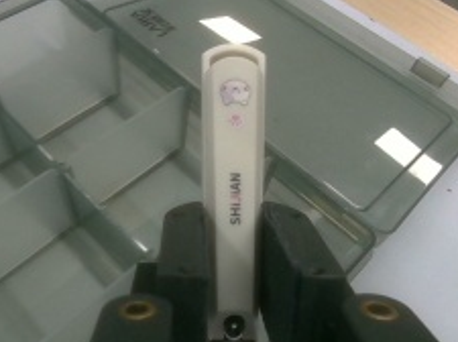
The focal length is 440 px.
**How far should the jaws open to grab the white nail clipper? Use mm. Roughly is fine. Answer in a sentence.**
The true width of the white nail clipper is 11 mm.

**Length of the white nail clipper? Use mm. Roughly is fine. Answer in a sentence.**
The estimated length of the white nail clipper is 59 mm.

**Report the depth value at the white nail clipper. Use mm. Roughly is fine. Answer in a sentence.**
Along the camera's viewing axis, the white nail clipper is 86 mm out.

